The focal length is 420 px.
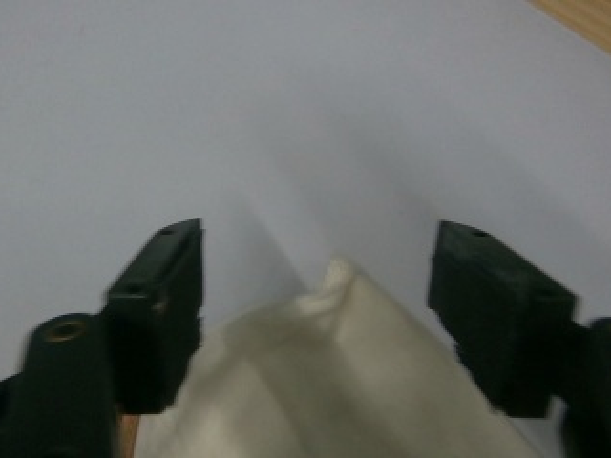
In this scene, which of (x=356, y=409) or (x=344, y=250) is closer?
(x=356, y=409)

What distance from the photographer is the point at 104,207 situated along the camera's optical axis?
15.0 cm

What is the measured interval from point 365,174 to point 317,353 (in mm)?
67

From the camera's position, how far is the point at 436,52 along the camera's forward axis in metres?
0.183

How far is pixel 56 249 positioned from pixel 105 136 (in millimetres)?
51

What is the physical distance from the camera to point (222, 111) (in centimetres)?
17.0

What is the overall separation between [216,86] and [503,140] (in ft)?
0.383

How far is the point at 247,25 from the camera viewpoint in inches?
7.64

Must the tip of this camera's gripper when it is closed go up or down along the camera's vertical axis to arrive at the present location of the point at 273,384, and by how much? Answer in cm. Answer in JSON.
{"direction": "down", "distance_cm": 3.9}

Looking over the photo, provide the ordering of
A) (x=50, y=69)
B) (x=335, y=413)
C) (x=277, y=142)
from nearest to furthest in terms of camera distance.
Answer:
1. (x=335, y=413)
2. (x=277, y=142)
3. (x=50, y=69)

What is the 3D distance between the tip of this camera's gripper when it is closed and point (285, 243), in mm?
30

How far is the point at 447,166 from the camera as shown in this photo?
0.510ft

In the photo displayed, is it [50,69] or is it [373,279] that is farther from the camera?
[50,69]

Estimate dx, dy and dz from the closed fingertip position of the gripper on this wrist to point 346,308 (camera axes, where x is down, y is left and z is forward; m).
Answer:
(0.018, -0.012, 0.018)

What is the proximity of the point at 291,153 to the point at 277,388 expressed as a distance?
0.085 metres

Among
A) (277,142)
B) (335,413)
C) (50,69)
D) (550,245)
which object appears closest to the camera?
(335,413)

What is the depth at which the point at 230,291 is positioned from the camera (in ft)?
0.440

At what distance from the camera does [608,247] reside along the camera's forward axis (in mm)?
139

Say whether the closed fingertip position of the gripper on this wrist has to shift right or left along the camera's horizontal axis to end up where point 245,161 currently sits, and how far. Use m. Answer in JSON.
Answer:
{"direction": "left", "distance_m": 0.024}

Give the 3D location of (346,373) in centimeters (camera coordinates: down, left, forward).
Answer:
(4.2, -1.2, 12.2)

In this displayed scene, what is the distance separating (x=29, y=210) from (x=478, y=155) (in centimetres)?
17.0

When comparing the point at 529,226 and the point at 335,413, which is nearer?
the point at 335,413

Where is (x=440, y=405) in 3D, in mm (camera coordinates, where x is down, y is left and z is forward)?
(49, -37, 118)

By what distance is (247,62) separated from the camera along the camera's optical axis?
0.183m

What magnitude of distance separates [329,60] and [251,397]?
141 millimetres

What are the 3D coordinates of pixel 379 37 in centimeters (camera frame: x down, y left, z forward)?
(-8.6, -3.3, 18.8)

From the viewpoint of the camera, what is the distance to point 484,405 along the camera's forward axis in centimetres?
11.7
